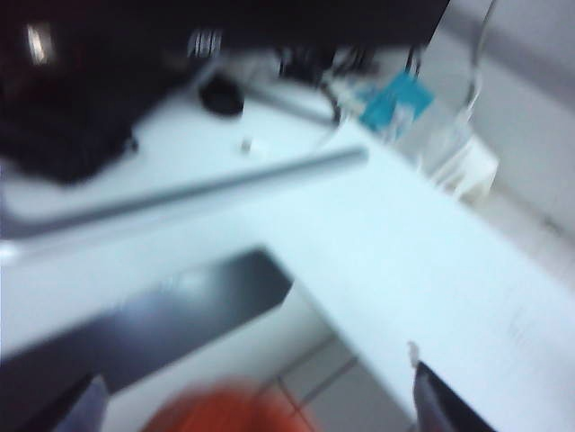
[request] Compared with point (149,169), is point (320,68) farther from the camera?
1) No 2) Yes
[reply] 2
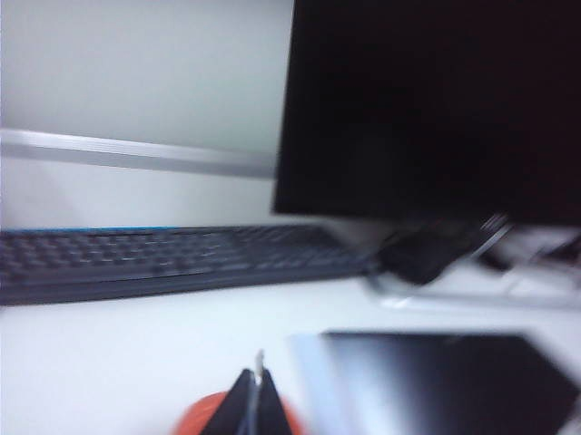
[request] Compared with point (458,161), is point (19,272) farther from the camera?
1) No 2) Yes
[reply] 1
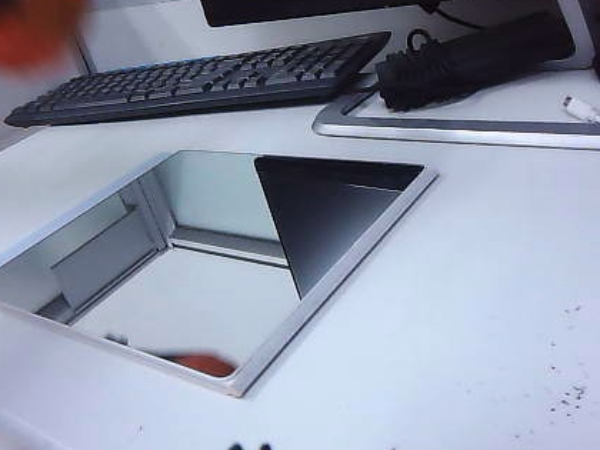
[request] Compared with point (3,189), is point (256,173) farther from the camera?
1) Yes 2) No
[reply] 2
